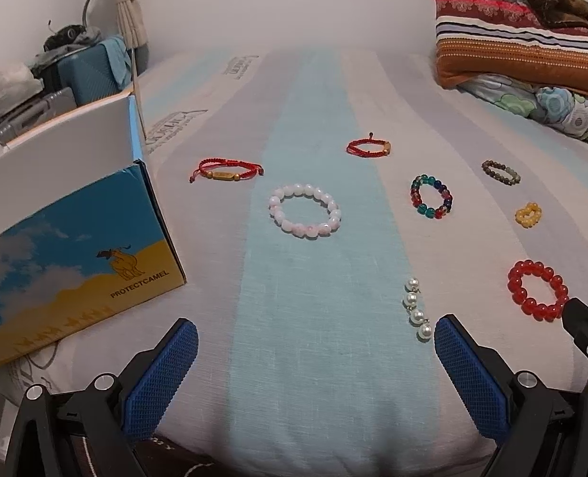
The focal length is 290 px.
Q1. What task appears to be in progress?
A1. Picking up or sorting jewellery.

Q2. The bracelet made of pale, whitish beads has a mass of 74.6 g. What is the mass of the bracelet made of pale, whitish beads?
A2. The mass of that bracelet is 74.6 g.

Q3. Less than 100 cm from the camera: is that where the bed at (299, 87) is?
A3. Yes

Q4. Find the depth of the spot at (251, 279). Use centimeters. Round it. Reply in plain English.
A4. Around 24 cm.

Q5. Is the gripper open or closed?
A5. The gripper is open.

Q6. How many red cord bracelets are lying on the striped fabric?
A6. There are two red cord bracelets on the striped fabric.

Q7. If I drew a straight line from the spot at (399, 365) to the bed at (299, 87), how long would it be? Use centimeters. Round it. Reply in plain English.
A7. 74 cm or so.

